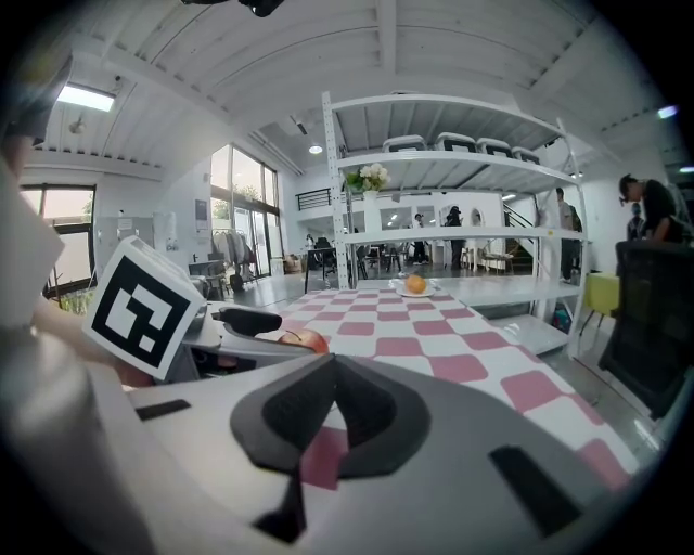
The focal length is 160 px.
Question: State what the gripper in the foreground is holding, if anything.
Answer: The dark gripper fingers in the foreground don't appear to be holding anything.

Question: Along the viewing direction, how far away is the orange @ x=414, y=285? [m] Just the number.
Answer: 0.58

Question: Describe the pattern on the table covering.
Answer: Pink and white checks

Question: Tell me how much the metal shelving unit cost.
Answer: I can't tell what the shelving cost from a photo.

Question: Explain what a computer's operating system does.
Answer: It manages the computer's hardware and lets programs run and share its resources.

